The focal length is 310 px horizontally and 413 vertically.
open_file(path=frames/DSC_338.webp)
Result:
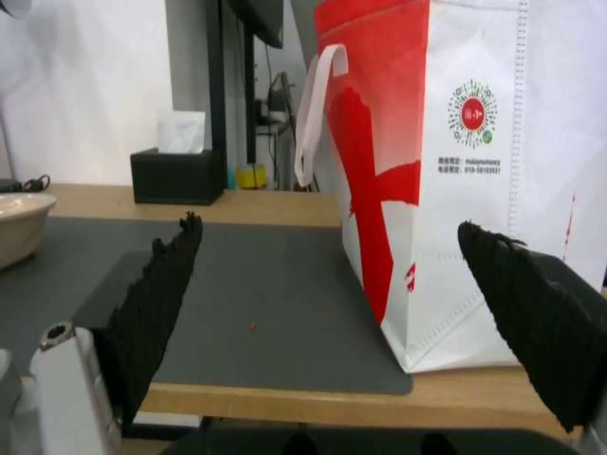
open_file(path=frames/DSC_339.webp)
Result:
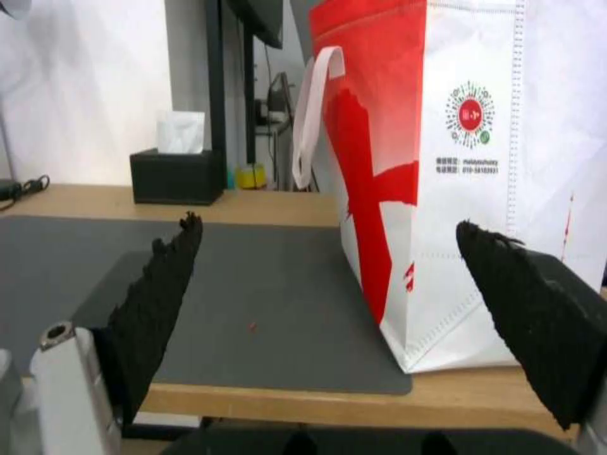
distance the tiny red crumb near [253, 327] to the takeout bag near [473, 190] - 275 millimeters.
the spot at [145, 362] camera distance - 83 millimeters.
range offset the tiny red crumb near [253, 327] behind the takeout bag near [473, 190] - 101 millimeters.
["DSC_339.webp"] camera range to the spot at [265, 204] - 814 millimeters.
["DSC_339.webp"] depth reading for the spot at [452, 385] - 321 millimeters.
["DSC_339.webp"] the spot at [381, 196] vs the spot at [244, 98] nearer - The spot at [381, 196].
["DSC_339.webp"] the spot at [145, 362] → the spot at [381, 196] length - 265 millimeters.
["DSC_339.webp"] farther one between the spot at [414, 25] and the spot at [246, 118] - The spot at [246, 118].
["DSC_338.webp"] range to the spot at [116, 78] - 887 millimeters.
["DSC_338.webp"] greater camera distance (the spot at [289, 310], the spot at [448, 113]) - The spot at [289, 310].
